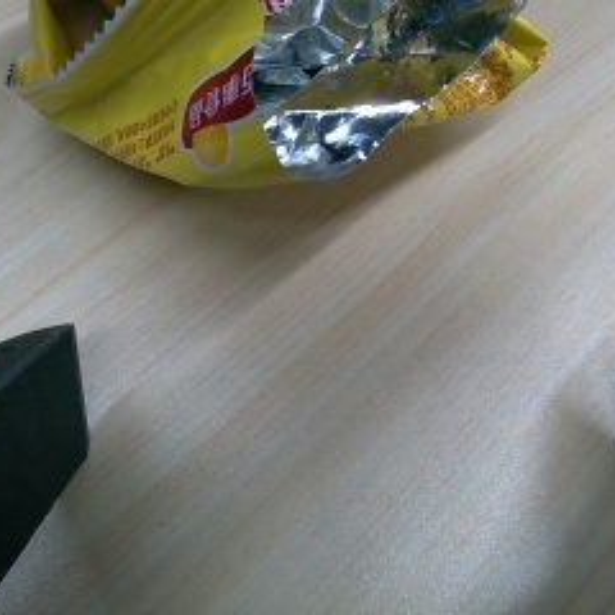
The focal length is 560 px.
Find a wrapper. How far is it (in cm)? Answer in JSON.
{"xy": [226, 93], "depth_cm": 7.3}
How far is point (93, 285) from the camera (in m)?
0.11
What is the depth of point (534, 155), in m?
0.13
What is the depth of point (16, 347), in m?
0.07
